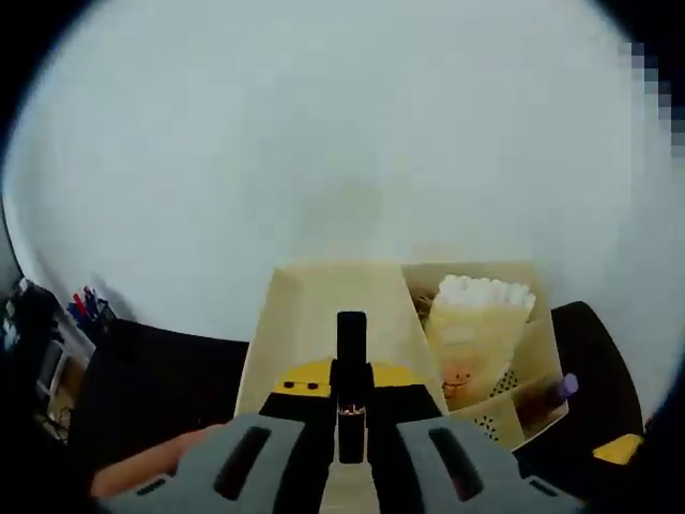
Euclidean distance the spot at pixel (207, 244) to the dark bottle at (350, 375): 0.195 metres.
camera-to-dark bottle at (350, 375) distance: 0.098 metres.
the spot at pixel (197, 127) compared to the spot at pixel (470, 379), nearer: The spot at pixel (197, 127).
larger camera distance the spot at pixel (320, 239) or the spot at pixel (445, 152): The spot at pixel (320, 239).
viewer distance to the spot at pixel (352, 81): 0.128 metres.
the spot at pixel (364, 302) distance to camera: 0.195 metres.
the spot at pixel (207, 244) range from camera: 0.204 metres.
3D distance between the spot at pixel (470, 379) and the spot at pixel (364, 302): 0.151 metres.
